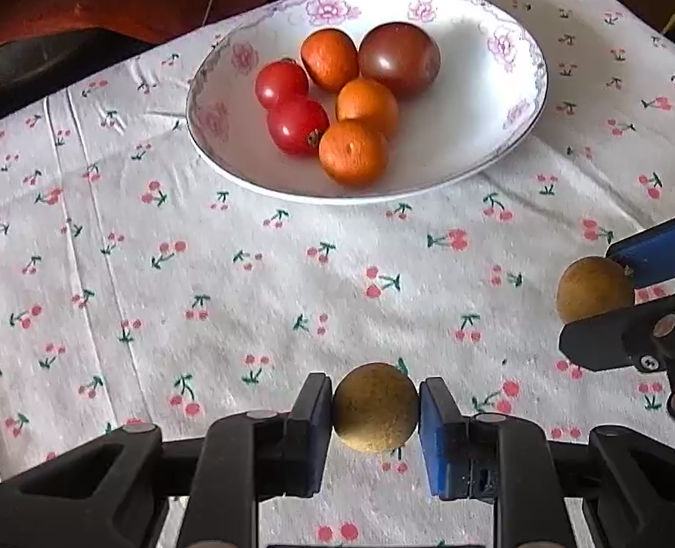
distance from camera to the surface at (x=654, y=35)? It's about 30.4 cm away.
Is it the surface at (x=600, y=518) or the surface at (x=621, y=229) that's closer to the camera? The surface at (x=600, y=518), I think.
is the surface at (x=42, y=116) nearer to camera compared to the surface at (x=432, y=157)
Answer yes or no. No
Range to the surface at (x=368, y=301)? Depth: 23.4 cm.
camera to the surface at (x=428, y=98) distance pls 28.9 cm from the camera.
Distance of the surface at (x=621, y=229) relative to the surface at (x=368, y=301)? 12.0 cm or so.
